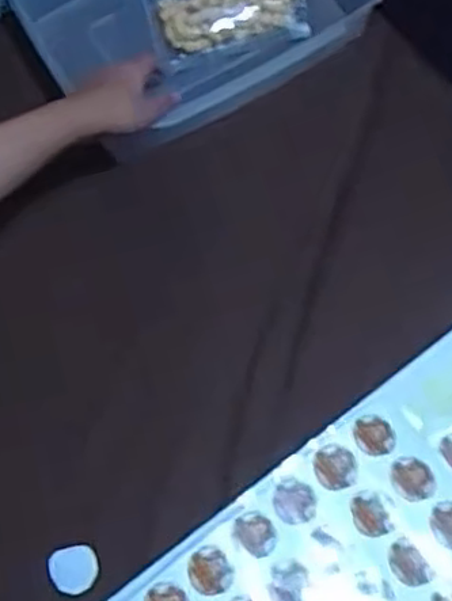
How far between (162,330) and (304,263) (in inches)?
5.26

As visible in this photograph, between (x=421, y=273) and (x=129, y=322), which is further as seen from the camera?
(x=421, y=273)

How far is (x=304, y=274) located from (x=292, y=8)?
0.27m

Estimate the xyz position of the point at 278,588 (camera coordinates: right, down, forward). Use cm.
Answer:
(3.4, 19.6, 58.8)

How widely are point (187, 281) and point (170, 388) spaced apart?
8.5 cm

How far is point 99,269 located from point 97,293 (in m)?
0.02

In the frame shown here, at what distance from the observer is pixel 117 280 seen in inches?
24.39

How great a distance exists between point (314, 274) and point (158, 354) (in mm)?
145

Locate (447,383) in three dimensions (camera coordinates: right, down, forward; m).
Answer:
(0.169, 0.061, 0.650)

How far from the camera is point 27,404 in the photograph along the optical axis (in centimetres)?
63.1

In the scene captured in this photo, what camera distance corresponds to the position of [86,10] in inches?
30.61

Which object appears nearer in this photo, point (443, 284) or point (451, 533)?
point (451, 533)

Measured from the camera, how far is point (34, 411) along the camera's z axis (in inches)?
24.95

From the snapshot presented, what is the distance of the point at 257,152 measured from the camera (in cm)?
71.6

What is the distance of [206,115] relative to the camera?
0.71 m

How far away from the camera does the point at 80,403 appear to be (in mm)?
636

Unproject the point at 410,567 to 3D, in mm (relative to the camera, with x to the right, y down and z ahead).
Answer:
(125, 182, 597)

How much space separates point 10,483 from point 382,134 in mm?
441

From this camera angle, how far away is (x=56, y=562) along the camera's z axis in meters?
0.60

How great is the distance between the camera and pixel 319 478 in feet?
2.02
